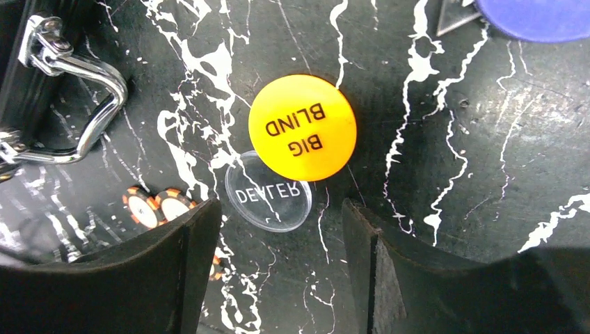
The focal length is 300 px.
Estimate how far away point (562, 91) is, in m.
0.097
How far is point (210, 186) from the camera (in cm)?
18.4
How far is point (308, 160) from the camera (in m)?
0.137
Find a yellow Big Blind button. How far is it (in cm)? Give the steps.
Location: (302, 123)
Endpoints: (249, 127), (355, 127)
Apparent size = 355 - 249 = 106 px
True size ≈ 4.8 cm
Distance = focal length * true size / apparent size = 300 * 4.8 / 106 = 13.6 cm
